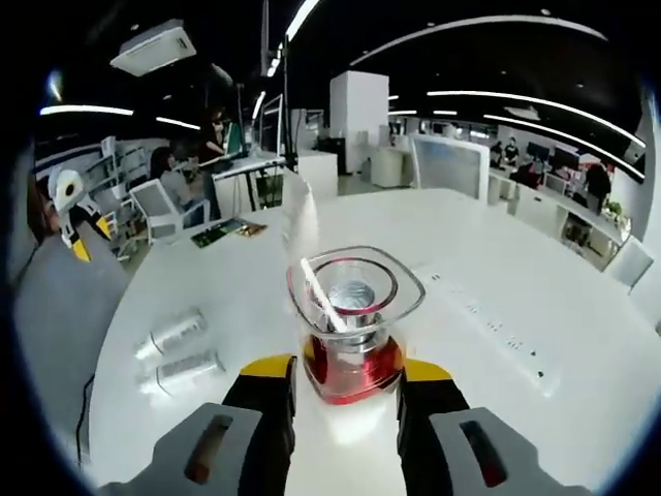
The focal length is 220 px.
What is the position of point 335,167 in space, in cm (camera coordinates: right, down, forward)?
(-9.1, -88.7, 200.5)

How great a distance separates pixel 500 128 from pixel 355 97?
349.8 cm

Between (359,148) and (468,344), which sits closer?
(468,344)

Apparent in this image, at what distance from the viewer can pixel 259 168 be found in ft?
2.201

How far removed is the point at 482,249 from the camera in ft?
1.359

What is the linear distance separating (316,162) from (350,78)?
327.9cm

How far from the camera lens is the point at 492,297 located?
0.942 feet

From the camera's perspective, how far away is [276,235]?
46.5cm

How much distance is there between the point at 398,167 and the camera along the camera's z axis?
3470 millimetres

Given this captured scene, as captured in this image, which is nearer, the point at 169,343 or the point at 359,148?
the point at 169,343

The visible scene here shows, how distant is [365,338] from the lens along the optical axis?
0.258 feet

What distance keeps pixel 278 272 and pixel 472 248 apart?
0.395 m

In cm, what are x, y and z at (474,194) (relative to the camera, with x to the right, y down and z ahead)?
(61.6, -30.4, 87.4)

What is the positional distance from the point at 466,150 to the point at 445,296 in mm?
818

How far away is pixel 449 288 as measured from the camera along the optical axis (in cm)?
30.9

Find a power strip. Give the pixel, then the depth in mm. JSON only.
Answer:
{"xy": [485, 318], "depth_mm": 251}

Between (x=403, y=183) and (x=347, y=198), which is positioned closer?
(x=347, y=198)

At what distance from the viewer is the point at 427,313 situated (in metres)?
0.268
